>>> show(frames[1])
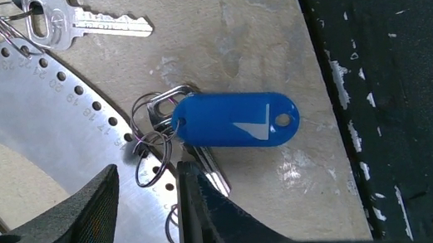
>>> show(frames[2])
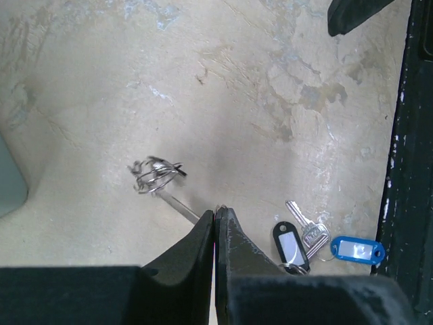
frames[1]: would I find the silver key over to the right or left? left
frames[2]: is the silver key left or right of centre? right
